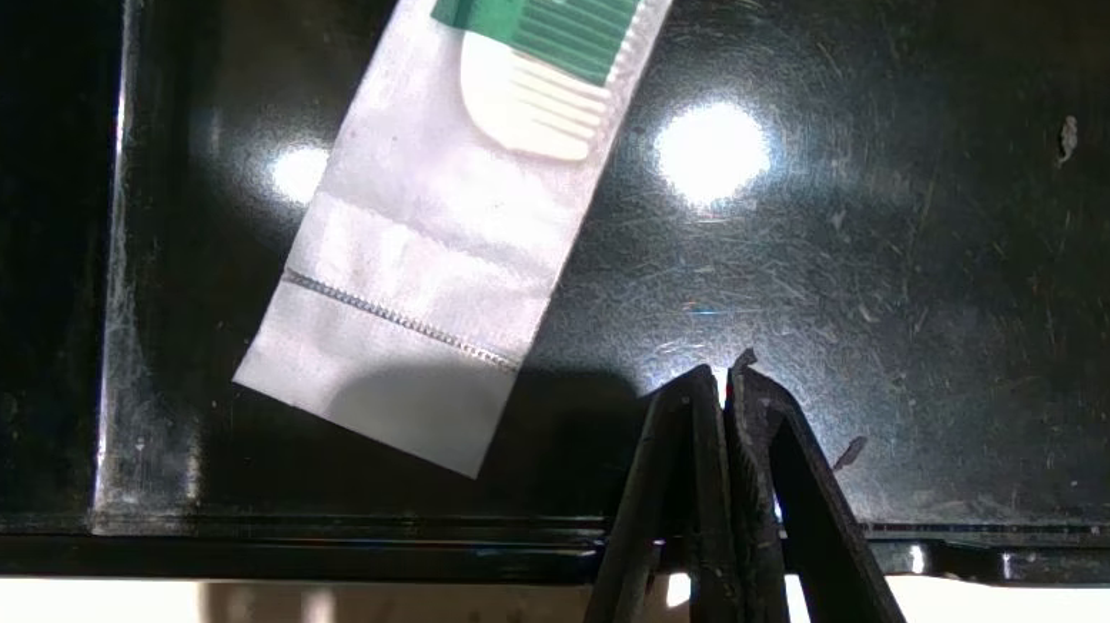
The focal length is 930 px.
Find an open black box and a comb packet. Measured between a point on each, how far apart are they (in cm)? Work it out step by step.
Open black box: at (1013, 280), depth ≈ 14.8 cm
Comb packet: at (444, 191), depth ≈ 14.6 cm
Gap across the image ≈ 9.2 cm
Depth gap = 14.8 − 14.6 = 0.2 cm
Distance = √(gap across the image² + depth gap²) = √(9.2² + 0.2²) = 9.2 cm
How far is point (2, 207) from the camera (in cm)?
12.5
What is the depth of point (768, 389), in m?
0.12
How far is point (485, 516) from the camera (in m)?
0.14
